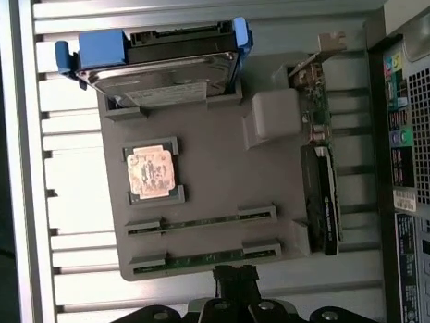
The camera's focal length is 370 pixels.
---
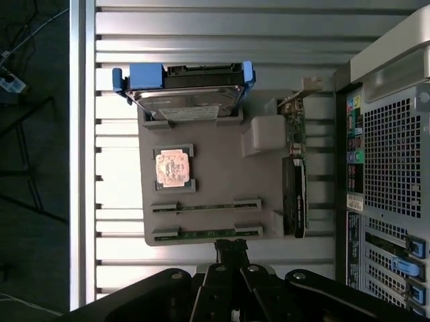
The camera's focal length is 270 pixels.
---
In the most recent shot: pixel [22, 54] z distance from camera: 119 cm
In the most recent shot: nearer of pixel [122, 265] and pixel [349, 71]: Pixel [349, 71]
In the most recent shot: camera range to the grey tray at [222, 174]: 36 cm
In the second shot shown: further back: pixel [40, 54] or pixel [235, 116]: Pixel [40, 54]
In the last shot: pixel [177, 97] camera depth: 23 cm
